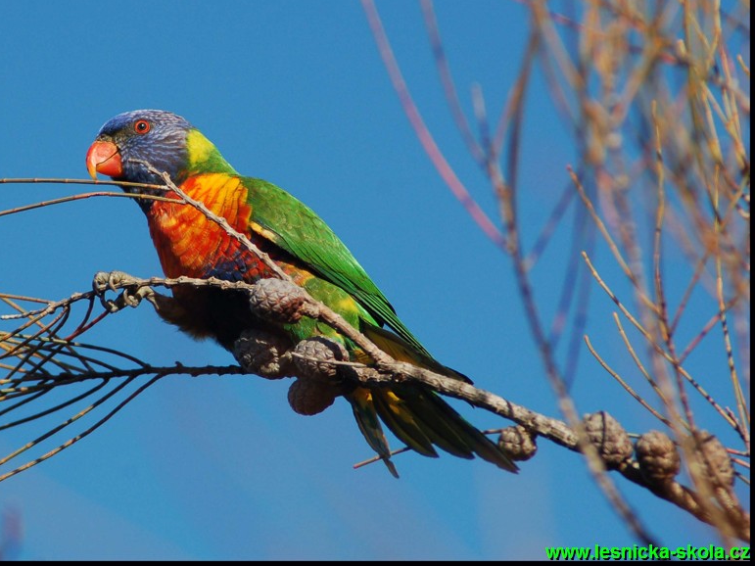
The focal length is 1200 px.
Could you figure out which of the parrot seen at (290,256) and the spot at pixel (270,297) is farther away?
parrot seen at (290,256)
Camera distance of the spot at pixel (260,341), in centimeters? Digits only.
49.0
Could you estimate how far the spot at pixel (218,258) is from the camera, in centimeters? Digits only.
52.3
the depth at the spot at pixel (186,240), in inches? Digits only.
21.0
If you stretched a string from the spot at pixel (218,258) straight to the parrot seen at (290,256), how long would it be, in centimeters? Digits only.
3.6
